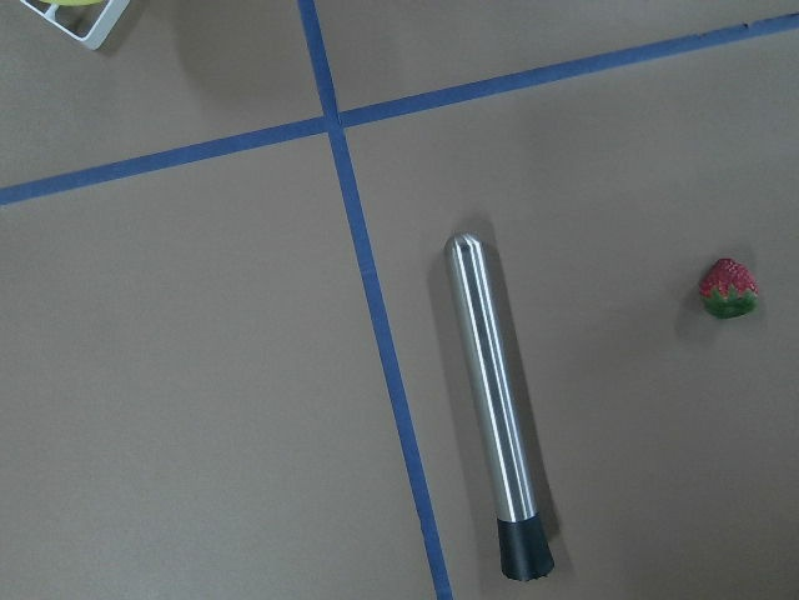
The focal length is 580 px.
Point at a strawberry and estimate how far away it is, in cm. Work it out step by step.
Location: (728, 288)
Edge pixels: (717, 262), (738, 315)
Apparent size = √((738 - 717)² + (315 - 262)²) = 57 px
Real size ≈ 3.5 cm
Distance from the camera = focal length × real size / apparent size = 580 × 3.5 / 57 = 35.6 cm
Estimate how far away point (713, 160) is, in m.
0.362
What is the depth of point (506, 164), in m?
0.358
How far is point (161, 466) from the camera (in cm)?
35.7
